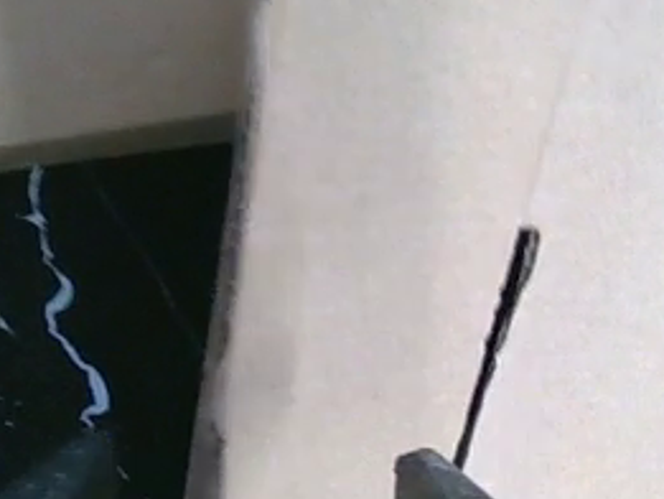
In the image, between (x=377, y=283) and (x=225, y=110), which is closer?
(x=225, y=110)

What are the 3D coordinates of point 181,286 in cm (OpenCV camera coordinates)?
(-3.3, 0.8, 21.6)

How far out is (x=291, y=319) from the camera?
17.8 cm

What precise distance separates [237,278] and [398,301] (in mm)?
33

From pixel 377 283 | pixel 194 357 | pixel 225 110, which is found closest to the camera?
pixel 225 110

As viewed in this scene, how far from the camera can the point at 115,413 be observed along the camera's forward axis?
0.21 m

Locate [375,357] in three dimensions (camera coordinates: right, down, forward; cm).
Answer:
(0.8, 2.1, 18.9)

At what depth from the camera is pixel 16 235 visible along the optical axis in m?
0.20

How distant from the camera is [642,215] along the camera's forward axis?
0.20 m

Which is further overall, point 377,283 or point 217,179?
point 217,179

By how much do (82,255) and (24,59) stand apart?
0.07 m

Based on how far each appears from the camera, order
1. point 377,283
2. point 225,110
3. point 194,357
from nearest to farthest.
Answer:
point 225,110 → point 377,283 → point 194,357

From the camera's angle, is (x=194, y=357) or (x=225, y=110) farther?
(x=194, y=357)

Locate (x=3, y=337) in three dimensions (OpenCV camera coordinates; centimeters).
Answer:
(-6.8, 1.8, 20.1)

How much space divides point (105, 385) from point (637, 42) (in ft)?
0.41

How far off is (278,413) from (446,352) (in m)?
0.04

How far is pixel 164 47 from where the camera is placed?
0.500 feet

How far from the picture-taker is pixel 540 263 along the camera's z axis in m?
0.20

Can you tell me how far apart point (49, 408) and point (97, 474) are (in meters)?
0.08

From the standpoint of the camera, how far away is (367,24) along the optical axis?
0.16 metres

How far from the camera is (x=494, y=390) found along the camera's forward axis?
0.21 m

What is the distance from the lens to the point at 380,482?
8.07 inches

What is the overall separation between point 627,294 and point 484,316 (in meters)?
0.04
